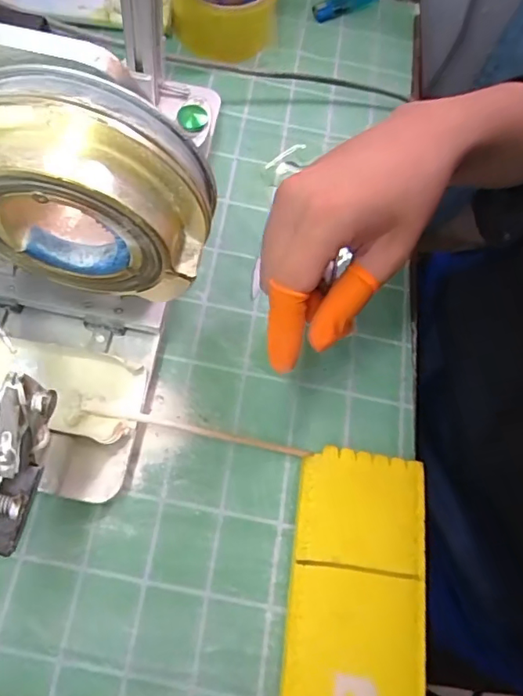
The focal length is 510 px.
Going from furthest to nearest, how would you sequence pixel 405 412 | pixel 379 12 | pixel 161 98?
1. pixel 379 12
2. pixel 161 98
3. pixel 405 412

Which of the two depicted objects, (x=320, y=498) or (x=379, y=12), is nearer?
(x=320, y=498)

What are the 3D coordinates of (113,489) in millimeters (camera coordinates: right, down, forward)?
(-90, 85, 309)

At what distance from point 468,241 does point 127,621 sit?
1.126 ft

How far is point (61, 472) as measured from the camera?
304 millimetres

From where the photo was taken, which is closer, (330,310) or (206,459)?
(330,310)

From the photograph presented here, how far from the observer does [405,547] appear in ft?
1.104

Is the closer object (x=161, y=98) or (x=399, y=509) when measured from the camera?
(x=399, y=509)

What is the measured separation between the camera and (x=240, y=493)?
342 mm

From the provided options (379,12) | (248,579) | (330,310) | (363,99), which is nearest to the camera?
(330,310)

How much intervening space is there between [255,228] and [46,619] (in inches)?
12.07

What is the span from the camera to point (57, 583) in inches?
12.03

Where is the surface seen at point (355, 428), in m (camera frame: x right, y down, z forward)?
(0.064, 0.056, 0.370)

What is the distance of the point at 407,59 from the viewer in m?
0.514

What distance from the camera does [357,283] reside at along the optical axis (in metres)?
0.288

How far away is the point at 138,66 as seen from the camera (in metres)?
0.376

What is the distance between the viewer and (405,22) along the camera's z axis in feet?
1.753

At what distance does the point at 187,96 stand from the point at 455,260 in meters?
0.259

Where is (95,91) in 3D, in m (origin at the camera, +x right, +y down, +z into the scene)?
(-0.064, -0.098, 0.186)

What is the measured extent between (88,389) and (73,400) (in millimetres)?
23

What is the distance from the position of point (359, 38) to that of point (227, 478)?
0.455 m

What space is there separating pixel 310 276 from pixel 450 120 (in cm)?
12.7

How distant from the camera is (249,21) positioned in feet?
1.481
